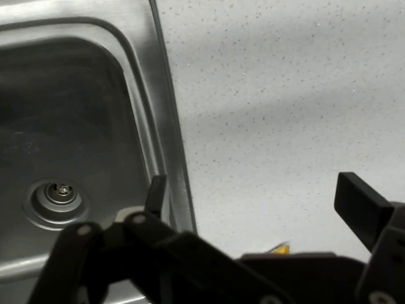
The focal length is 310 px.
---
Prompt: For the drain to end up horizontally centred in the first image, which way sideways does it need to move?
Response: Right

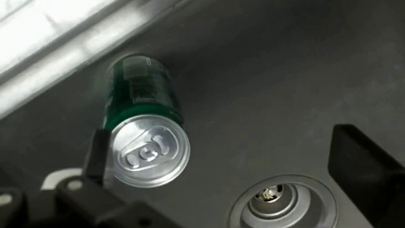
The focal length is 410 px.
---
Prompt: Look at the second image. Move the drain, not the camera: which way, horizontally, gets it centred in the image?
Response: Left

